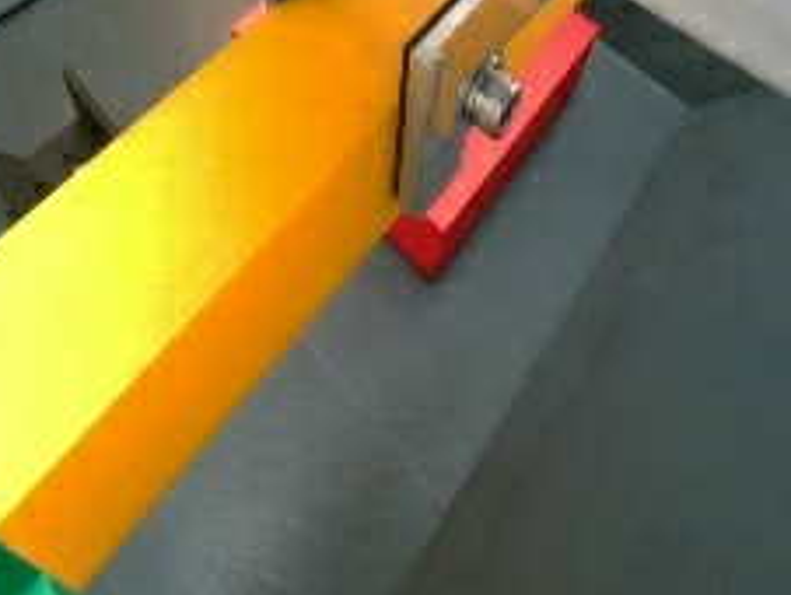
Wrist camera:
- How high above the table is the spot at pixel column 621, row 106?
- 0.000 m.
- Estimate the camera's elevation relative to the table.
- 0.373 m.
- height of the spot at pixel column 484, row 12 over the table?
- 0.296 m.
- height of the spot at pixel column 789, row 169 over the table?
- 0.086 m.
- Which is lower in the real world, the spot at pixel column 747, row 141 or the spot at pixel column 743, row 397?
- The spot at pixel column 747, row 141.
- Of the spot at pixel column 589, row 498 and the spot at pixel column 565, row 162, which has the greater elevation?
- The spot at pixel column 589, row 498.
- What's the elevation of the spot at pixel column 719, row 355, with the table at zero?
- 0.092 m.
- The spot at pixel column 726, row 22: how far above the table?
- 0.335 m.
